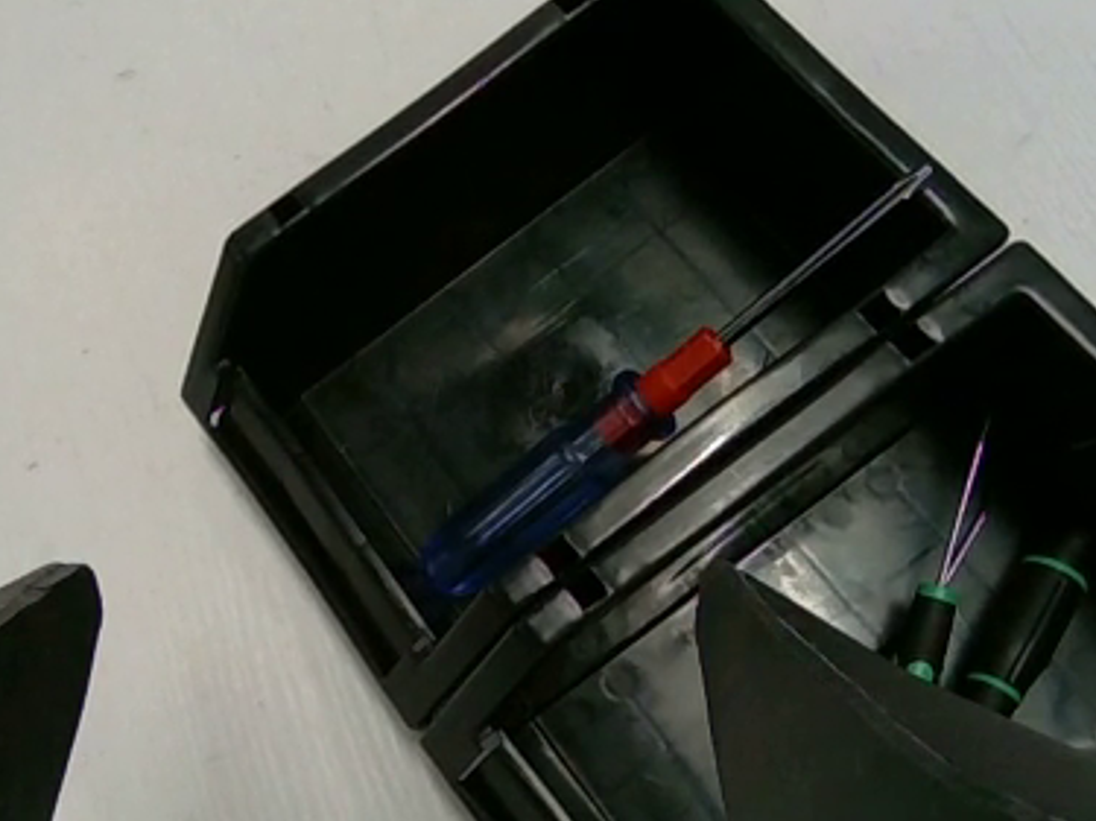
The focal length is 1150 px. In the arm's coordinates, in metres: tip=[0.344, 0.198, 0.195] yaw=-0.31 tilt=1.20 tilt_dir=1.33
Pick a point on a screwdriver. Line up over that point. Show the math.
Screwdriver: at (580, 460)
Going straight down, the gripper lands at: (503, 701)
Error right in the image ≈ 0.018 m
Error up in the image ≈ 0.064 m
Image right, in the arm's axes = (cos(yaw), sin(yaw)) = (cos(-0.31), sin(-0.31)) = (0.952, -0.305)
Image up, in the arm's axes = (-sin(yaw), cos(yaw)) = (0.305, 0.952)
Move = error right * image right + error up * image up = 0.018 * (0.952, -0.305) + 0.064 * (0.305, 0.952) = (0.037, 0.055) m
New position = tip + move = (0.344, 0.198) + (0.037, 0.055) = (0.381, 0.253) m
Distance to move = sqrt(0.037^2 + 0.055^2) = 0.066 m
Lined up before the move (within 0.02 m)? 0.066 >= 0.02, so no
